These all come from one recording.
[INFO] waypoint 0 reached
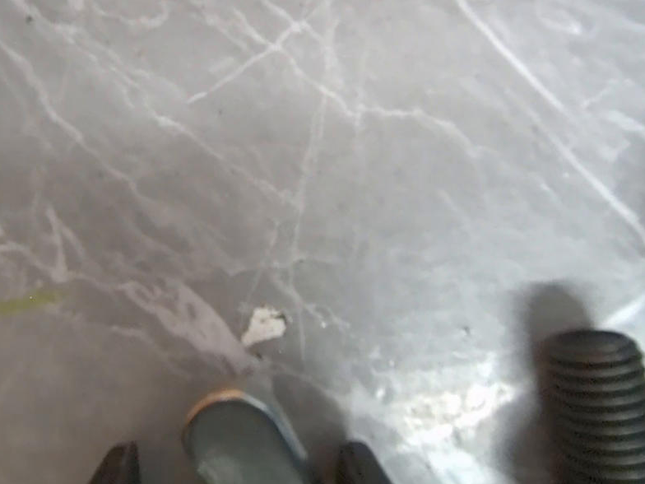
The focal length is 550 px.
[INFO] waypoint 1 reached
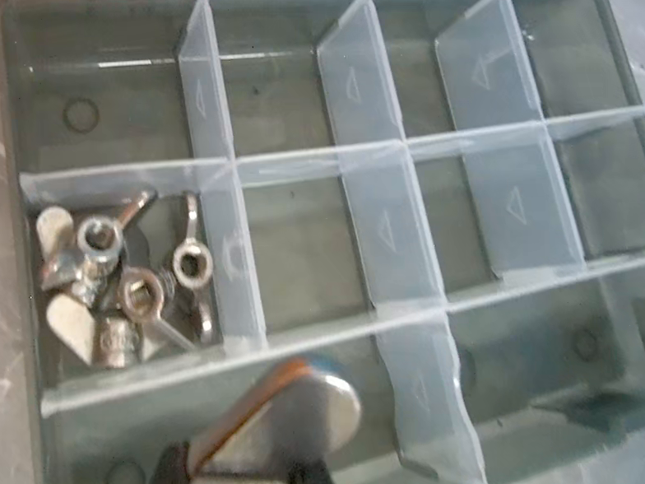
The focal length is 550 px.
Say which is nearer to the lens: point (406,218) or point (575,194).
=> point (406,218)
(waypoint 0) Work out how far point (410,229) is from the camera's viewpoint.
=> approx. 9.8 centimetres
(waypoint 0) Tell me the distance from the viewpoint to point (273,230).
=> approx. 9.5 centimetres
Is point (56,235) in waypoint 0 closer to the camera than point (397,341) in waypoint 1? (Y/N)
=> Y
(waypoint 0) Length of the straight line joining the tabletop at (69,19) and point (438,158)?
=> approx. 6.6 centimetres
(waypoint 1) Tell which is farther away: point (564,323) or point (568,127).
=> point (564,323)
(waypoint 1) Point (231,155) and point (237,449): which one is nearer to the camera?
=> point (237,449)
